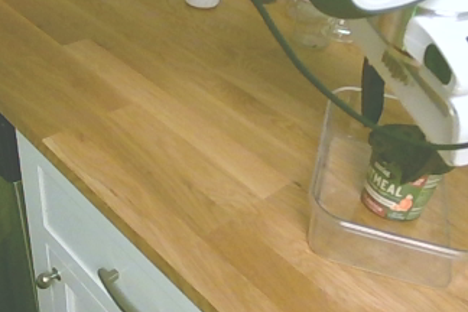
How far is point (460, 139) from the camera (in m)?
0.446
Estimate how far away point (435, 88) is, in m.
0.471
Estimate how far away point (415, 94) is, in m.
0.499
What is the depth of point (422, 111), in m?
0.495
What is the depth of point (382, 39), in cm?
52.9
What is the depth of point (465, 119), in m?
0.430
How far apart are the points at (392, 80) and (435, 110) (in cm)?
6.6
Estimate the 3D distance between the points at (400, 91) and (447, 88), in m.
0.085
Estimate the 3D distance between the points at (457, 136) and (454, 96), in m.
0.037
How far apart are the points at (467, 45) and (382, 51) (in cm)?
12.1
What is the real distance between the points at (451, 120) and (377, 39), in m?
0.118
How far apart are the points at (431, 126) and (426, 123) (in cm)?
0.6
